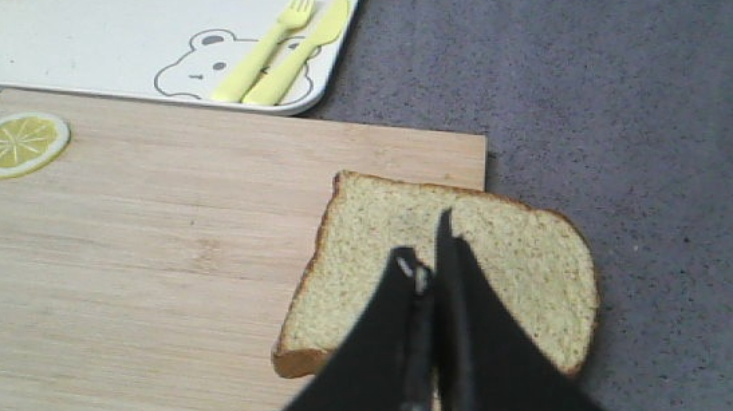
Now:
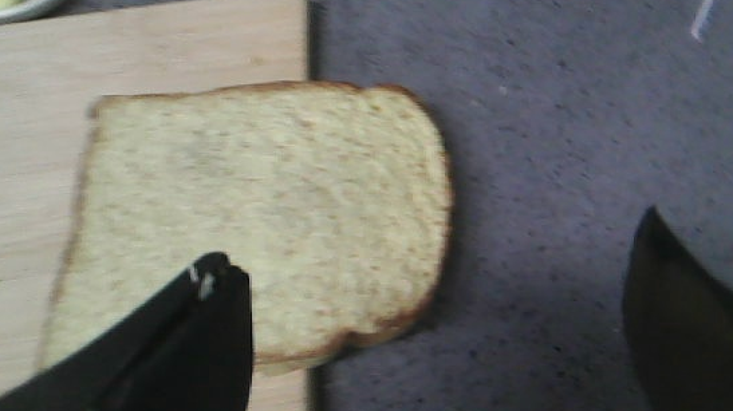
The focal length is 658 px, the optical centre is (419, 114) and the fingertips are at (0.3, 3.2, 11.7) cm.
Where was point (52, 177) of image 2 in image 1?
[292, 220]
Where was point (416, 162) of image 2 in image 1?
[571, 270]
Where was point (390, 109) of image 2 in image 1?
[553, 227]
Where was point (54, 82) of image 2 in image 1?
[299, 159]
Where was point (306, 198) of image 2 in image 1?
[486, 272]
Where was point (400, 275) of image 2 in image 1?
[555, 346]
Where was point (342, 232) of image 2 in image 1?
[512, 302]
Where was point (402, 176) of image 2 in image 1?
[560, 277]
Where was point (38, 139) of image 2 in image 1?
[285, 192]
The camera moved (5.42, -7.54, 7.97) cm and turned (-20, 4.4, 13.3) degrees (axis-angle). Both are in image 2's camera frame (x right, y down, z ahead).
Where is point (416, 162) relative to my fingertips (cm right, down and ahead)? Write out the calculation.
Match in image 1: (571, 270)
Lens distortion: small
Corrected for the turn = (571, 270) rotated by (20, -4.4, -13.3) degrees = (522, 6)
Shift in y = 6 - 162 = -156 px
Pixels from centre = 6 - 114 = -108 px
Depth = (focal length * move down - pixels from centre * move ahead) / shift = (658 * (-7.54) - (-108) * 7.97) / (-156) = (-4961.32 - (-860.76)) / (-156) = -4100.56 / (-156) = 26.3 cm
Right of the camera = (x - centre x) * depth / focal length = (416 - 419) * 26.3 / 658 = -0.1 cm
Down from the camera = (y - centre y) * depth / focal length = (162 - 114) * 26.3 / 658 = 1.9 cm
Offset = (right, down, depth) - fingertips = (-0.1, 1.9, 26.3) - (0.3, 3.2, 11.7) = (-0.4, -1.3, 14.6) cm
Would closing now pinch that exact spot? no
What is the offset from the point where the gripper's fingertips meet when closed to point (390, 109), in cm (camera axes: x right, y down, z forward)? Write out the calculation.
Match in image 1: (553, 227)
Lens distortion: small
Corrected for the turn = (553, 227) rotated by (20, -4.4, -13.3) degrees = (497, -31)
Shift in y = -31 - 109 = -140 px
Pixels from centre = -31 - 114 = -145 px
Depth = (focal length * move down - pixels from centre * move ahead) / shift = (658 * (-7.54) - (-145) * 7.97) / (-140) = (-4961.32 - (-1155.65)) / (-140) = -3805.67 / (-140) = 27.2 cm
Right of the camera = (x - centre x) * depth / focal length = (390 - 419) * 27.2 / 658 = -1.2 cm
Down from the camera = (y - centre y) * depth / focal length = (109 - 114) * 27.2 / 658 = -0.2 cm
Offset = (right, down, depth) - fingertips = (-1.2, -0.2, 27.2) - (0.3, 3.2, 11.7) = (-1.5, -3.4, 15.5) cm
Would closing now pinch that exact spot? no
